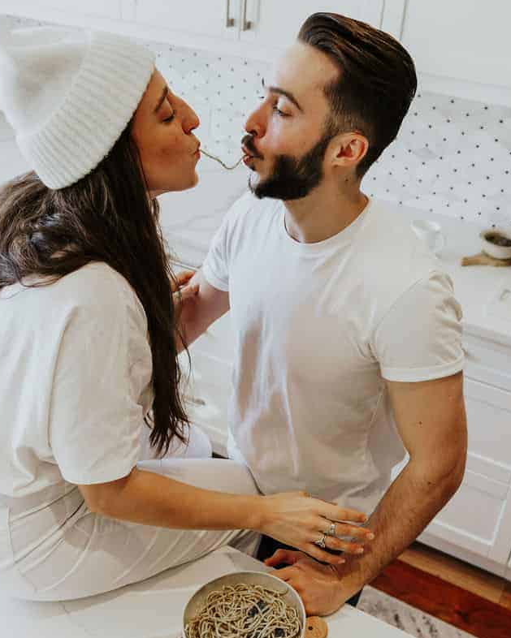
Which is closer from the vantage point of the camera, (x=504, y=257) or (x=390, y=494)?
(x=390, y=494)

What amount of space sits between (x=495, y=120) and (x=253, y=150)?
129 centimetres

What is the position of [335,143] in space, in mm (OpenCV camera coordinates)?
(139, -308, 1365)

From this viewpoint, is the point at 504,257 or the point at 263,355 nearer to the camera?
the point at 263,355

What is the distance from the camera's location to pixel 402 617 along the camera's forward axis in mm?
2282

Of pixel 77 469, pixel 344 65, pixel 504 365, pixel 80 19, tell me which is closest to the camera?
pixel 77 469

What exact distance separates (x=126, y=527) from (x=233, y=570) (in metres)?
0.19

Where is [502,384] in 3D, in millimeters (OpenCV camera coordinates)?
(672, 179, 2118)

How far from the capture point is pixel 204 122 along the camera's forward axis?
299 centimetres

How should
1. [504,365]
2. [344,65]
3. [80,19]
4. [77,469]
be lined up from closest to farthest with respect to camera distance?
[77,469], [344,65], [504,365], [80,19]

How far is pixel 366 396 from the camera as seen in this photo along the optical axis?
1470 mm

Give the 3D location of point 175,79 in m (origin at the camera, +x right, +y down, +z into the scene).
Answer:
(-0.31, -0.92, 2.99)

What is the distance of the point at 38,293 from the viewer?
1069mm

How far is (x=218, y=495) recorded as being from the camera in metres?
1.21

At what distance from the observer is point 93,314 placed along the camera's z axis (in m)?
1.05

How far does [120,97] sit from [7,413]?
0.49m

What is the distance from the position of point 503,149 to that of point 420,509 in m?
1.48

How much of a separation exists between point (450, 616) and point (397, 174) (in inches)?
56.6

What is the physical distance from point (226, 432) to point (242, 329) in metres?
1.11

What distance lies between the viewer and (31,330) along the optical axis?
1.06 meters

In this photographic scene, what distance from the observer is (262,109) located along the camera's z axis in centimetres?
142

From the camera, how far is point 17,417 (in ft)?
3.58

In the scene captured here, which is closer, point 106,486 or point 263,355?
point 106,486
